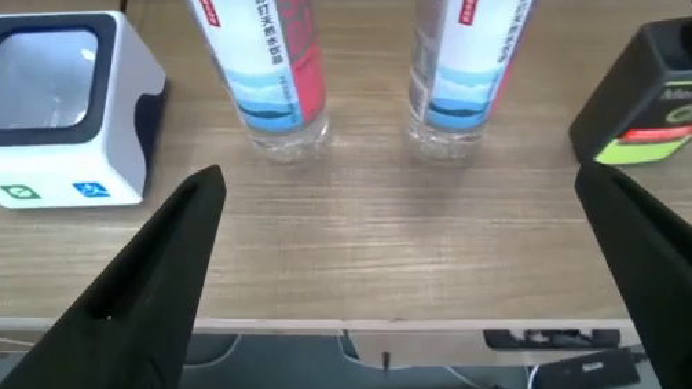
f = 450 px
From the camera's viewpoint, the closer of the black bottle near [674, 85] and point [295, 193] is the black bottle near [674, 85].
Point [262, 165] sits 0.338m from the camera.
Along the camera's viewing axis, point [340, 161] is 0.337m out.
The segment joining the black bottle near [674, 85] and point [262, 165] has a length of 0.266m.
